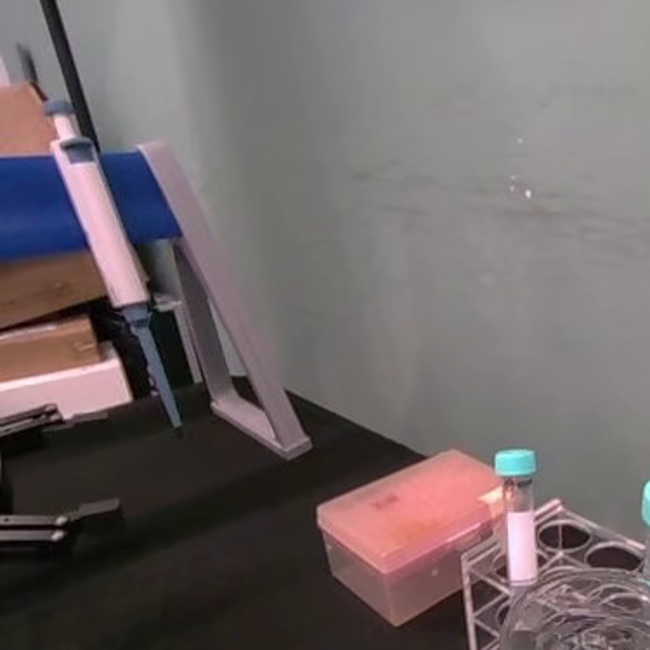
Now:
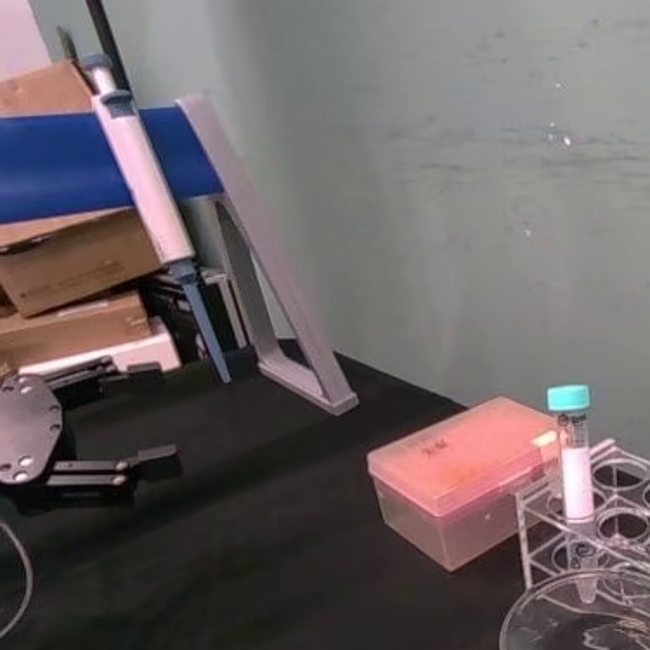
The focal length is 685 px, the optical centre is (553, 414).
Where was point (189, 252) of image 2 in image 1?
[144, 293]
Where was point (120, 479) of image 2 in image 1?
[59, 534]
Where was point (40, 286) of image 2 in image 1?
out of view
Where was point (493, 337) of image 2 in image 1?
[450, 378]
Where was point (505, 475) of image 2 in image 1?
[453, 532]
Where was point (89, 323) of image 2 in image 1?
[34, 346]
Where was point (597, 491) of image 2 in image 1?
[541, 553]
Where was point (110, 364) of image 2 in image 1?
[54, 413]
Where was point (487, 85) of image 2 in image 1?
[451, 136]
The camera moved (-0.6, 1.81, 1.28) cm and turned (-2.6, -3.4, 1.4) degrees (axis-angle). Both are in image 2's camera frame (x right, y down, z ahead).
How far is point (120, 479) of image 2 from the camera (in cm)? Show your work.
Same point in image 1: (59, 534)
Lens distortion: too large to triangulate
Depth by eye ≈ 36.1 cm
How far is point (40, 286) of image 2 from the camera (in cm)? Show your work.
Same point in image 1: out of view, so can't triangulate
Depth by eye ≈ 161.5 cm
